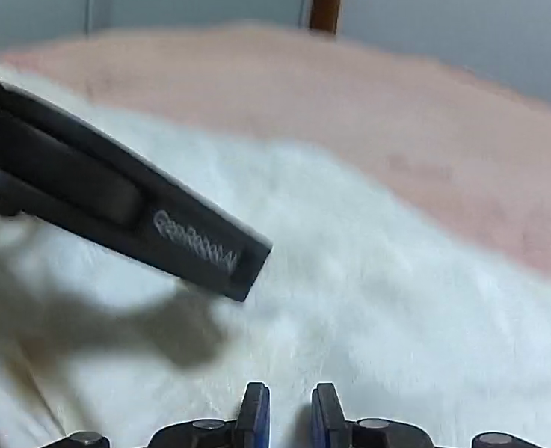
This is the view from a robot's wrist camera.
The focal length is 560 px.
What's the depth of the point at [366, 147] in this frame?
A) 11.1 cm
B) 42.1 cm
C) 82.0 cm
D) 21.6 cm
B)

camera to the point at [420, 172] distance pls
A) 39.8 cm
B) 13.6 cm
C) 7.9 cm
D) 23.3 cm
A)

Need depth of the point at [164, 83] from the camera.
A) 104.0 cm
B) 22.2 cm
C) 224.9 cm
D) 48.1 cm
D)

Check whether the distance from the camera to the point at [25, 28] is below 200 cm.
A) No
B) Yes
B)

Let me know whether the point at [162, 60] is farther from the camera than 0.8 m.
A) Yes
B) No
B)

